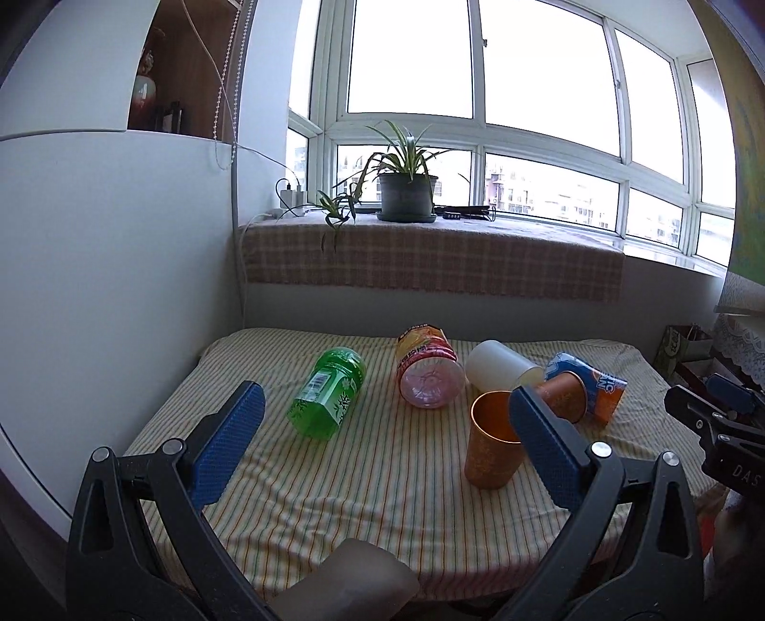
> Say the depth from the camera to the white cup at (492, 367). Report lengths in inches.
13.8 inches
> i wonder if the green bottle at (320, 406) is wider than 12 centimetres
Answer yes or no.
no
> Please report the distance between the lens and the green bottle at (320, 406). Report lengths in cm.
28.2 centimetres
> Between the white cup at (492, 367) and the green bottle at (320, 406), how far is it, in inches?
8.5 inches
